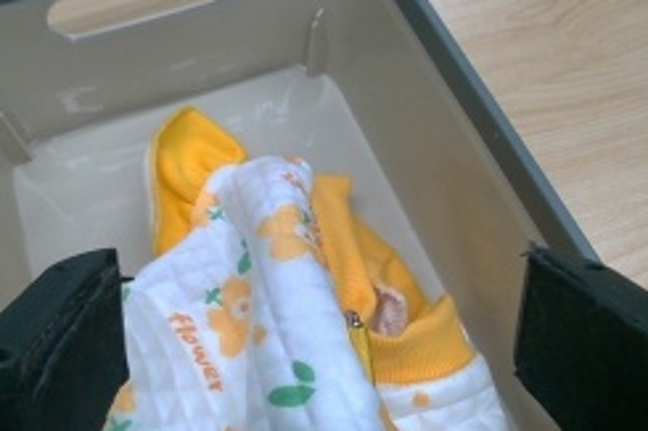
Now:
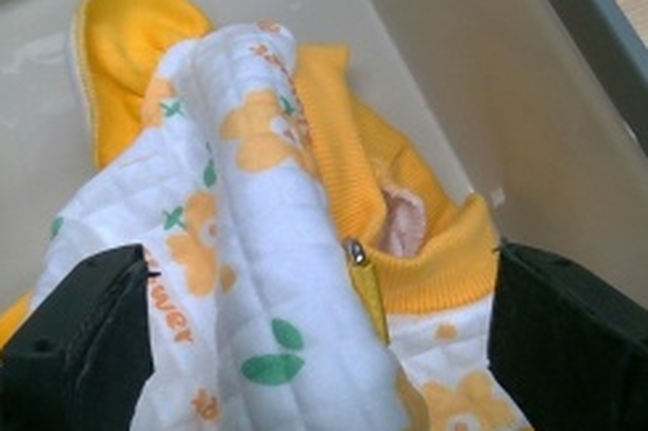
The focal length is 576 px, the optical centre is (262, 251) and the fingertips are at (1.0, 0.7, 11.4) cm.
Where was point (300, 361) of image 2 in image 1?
[312, 390]
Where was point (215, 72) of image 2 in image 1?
[253, 190]
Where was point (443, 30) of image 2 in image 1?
[423, 171]
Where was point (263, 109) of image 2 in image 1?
[289, 218]
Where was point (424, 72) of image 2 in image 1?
[409, 201]
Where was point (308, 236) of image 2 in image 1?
[319, 306]
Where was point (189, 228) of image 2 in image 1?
[224, 305]
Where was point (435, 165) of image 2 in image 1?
[415, 271]
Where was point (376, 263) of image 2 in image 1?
[368, 334]
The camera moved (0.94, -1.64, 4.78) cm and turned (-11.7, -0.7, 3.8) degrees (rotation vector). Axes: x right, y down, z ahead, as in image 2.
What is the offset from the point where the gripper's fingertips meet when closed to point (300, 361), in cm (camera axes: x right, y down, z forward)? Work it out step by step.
In image 1: (312, 390)
Lens distortion: small
Without the rotation = (312, 390) rotated by (11.7, 0.7, -3.8) degrees = (323, 266)
Disparity in y = 266 - 361 = -95 px
Pixels from centre = 266 - 251 = 15 px
Depth = (focal length × move down - pixels from centre × move ahead) / disparity = (576 × (-1.64) - 15 × 4.78) / (-95) = (-944.64 - 71.7) / (-95) = -1016.34 / (-95) = 10.7 cm
Right of the camera = (x - centre x) × depth / focal length = (300 - 262) × 10.7 / 576 = 0.7 cm
Down from the camera = (y - centre y) × depth / focal length = (361 - 251) × 10.7 / 576 = 2.0 cm
Offset = (right, down, depth) - fingertips = (0.7, 2.0, 10.7) - (1.0, 0.7, 11.4) = (-0.3, 1.3, -0.7) cm
Between the fingers? maybe
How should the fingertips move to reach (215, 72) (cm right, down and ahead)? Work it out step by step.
In image 1: (253, 190)
Lens distortion: small
Without the rotation = (253, 190) rotated by (11.7, 0.7, -3.8) degrees = (252, 67)
Disparity in x = 252 - 215 = 37 px
Pixels from centre = 252 - 262 = -10 px
Depth = (focal length × move right - pixels from centre × move ahead) / disparity = (576 × 0.94 - (-10) × 4.78) / 37 = (541.44 - (-47.8)) / 37 = 589.24 / 37 = 15.9 cm
Right of the camera = (x - centre x) × depth / focal length = (215 - 262) × 15.9 / 576 = -1.3 cm
Down from the camera = (y - centre y) × depth / focal length = (72 - 251) × 15.9 / 576 = -4.9 cm
Offset = (right, down, depth) - fingertips = (-1.3, -4.9, 15.9) - (1.0, 0.7, 11.4) = (-2.3, -5.6, 4.5) cm
Between the fingers? no
